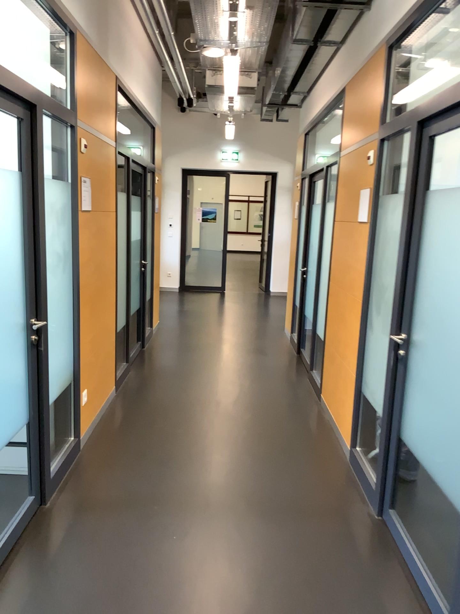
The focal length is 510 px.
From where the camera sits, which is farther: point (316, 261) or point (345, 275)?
point (316, 261)

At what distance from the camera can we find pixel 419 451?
2.34 metres

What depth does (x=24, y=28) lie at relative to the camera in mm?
3318

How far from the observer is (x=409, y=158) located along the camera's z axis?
97.5 inches

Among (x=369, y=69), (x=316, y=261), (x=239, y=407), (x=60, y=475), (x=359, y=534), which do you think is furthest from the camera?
(x=316, y=261)

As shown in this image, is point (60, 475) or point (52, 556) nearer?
point (52, 556)

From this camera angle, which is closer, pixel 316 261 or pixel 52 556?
pixel 52 556

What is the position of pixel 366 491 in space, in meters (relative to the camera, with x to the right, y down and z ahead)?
(0.80, 1.11, 2.96)

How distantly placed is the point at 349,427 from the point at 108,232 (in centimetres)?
221

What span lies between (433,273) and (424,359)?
395mm

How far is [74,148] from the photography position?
3.21 m

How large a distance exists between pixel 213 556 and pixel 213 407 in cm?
182

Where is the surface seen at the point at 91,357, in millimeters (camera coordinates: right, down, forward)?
(-1008, 417, 3717)

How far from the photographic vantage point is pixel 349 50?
3820 mm

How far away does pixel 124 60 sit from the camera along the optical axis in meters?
4.39

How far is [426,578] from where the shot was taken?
7.45 feet

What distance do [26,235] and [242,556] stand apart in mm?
1843

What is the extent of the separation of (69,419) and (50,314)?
0.90 m

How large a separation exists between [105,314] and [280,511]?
1.95m

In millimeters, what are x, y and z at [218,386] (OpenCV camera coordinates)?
(-101, 785, 4656)

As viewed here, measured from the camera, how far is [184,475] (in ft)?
10.2

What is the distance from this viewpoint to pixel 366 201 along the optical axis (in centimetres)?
343

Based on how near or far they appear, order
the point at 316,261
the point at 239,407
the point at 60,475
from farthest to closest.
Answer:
the point at 316,261 → the point at 239,407 → the point at 60,475
